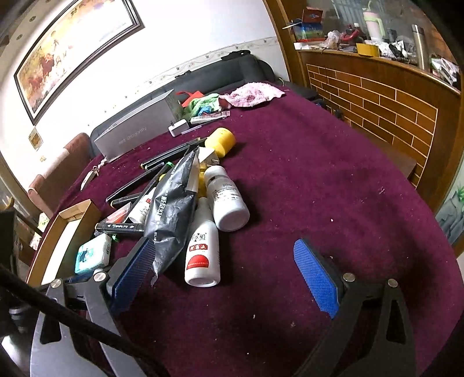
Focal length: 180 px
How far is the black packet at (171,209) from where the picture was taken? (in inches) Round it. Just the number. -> 6
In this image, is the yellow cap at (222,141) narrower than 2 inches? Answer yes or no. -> yes
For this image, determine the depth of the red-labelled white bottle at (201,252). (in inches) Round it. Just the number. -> 5
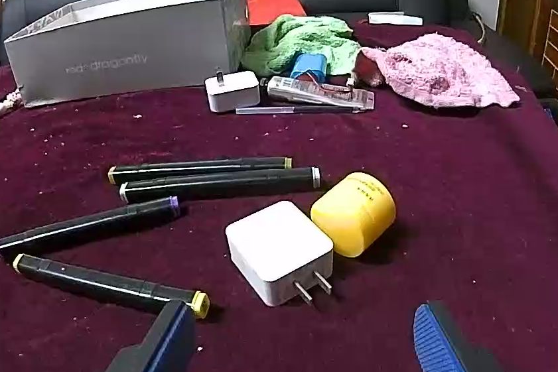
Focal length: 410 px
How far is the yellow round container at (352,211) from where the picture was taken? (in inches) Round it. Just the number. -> 9
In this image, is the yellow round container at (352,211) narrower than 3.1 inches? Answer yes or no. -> yes
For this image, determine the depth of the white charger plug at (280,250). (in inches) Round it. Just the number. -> 8
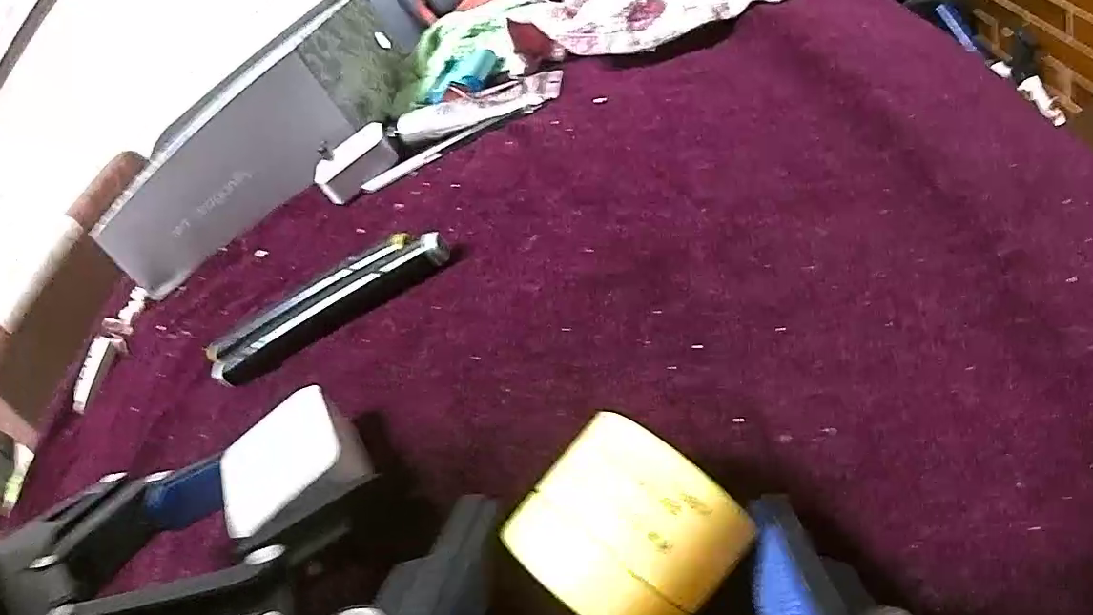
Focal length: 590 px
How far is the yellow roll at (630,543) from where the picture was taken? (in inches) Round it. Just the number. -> 4
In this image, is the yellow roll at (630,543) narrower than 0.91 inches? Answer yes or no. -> no
